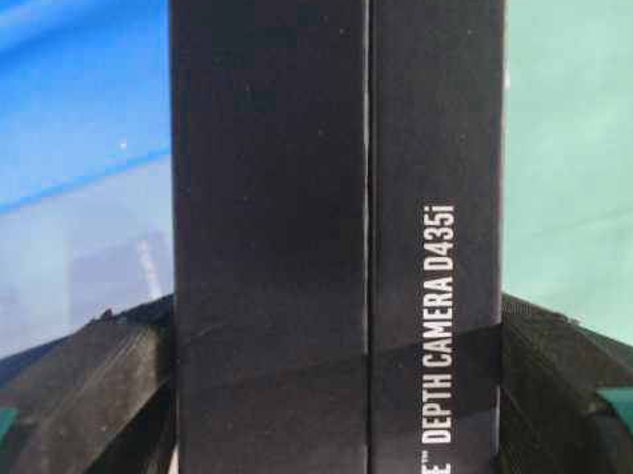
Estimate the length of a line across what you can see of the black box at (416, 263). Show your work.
Physical size ≈ 1.9 cm
Opposite edges: (372, 263), (499, 263)
Apparent size = 499 - 372 = 127 px
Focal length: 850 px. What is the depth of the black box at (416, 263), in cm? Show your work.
Distance = focal length * physical size / apparent size = 850 * 1.9 / 127 = 12.7 cm
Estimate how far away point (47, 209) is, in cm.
42.1
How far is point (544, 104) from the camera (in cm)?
49.5
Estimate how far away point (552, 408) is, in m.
0.11
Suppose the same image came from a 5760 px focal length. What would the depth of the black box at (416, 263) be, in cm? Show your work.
Distance = focal length * physical size / apparent size = 5760 * 1.9 / 127 = 86.2 cm
